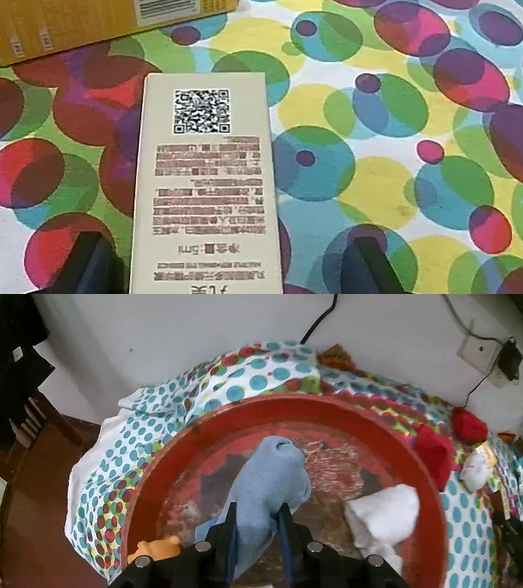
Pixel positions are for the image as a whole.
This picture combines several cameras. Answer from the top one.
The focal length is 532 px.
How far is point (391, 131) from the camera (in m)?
0.150
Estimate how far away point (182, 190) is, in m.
0.104
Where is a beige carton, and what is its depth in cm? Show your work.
Position in the image: (207, 211)
Edges: (132, 213), (278, 215)
Span in the image = √((278 - 132)² + (215 - 213)²) = 146 px
Actual span ≈ 2.8 cm
Distance = focal length × actual span / span in the image = 532 × 2.8 / 146 = 10.2 cm
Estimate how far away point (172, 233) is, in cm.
9.8
